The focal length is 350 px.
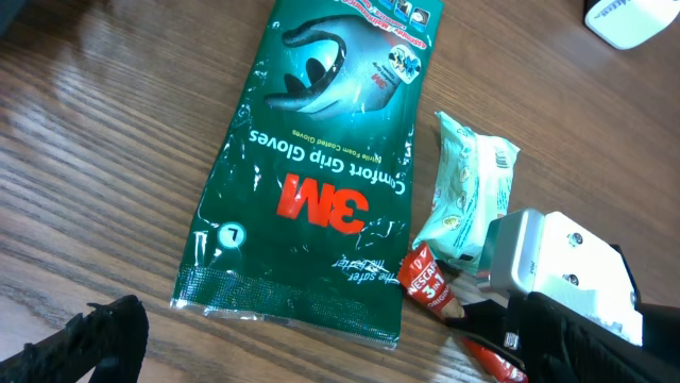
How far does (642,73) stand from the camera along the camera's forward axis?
460 mm

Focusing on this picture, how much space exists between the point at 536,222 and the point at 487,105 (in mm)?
209

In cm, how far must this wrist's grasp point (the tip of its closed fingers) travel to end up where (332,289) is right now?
12.3

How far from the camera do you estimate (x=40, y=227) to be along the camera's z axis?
0.179 metres

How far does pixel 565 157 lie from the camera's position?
355mm

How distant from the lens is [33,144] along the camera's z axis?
18.6 centimetres

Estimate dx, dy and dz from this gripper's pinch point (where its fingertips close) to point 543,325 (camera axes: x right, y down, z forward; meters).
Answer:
(0.046, -0.004, -0.019)

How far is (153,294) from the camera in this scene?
0.624 feet

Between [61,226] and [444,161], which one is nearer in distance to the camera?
[61,226]

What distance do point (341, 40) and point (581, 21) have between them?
0.368 metres

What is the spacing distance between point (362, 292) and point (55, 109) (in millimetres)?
210

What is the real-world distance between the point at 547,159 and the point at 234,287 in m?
0.319

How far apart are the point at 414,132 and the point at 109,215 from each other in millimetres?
222

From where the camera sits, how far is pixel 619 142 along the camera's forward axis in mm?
401

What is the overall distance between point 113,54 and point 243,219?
0.132 metres

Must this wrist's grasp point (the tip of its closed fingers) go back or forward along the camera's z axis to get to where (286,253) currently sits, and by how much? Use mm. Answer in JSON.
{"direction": "forward", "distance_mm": 114}

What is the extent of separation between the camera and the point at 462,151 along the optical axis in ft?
0.846

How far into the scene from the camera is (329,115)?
0.791 feet

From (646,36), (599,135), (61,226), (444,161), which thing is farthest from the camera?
(646,36)

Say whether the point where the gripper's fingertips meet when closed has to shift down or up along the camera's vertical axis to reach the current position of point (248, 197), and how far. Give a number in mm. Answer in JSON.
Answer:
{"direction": "up", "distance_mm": 31}

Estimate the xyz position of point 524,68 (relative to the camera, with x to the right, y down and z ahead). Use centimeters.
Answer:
(19.6, -13.2, 36.5)

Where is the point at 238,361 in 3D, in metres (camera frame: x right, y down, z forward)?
(-0.059, 0.098, 0.198)

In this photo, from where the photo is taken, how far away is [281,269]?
20.7 centimetres

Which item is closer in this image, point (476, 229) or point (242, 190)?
point (242, 190)

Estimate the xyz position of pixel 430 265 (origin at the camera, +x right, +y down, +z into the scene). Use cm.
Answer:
(6.0, 4.9, 22.9)

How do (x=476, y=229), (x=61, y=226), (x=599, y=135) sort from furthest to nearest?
(x=599, y=135) > (x=476, y=229) > (x=61, y=226)
